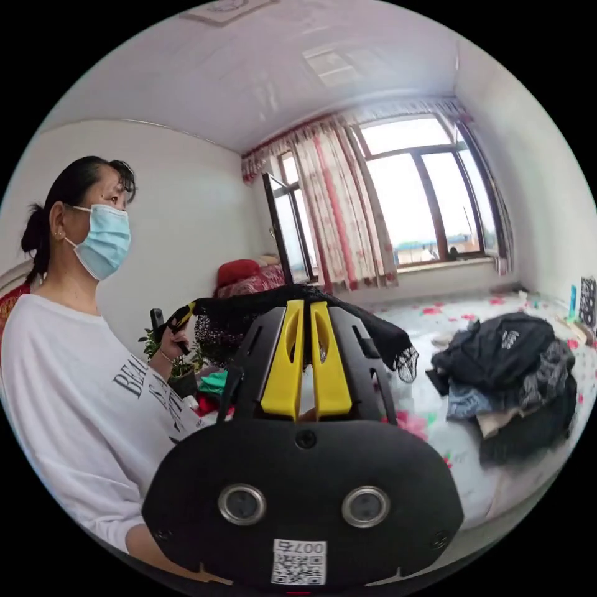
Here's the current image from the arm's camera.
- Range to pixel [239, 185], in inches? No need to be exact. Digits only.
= 86
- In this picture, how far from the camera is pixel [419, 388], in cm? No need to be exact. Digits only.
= 66
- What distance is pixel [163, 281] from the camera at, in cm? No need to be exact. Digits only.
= 133
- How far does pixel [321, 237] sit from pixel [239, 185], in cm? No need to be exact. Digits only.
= 153
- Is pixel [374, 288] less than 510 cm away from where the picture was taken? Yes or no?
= Yes.
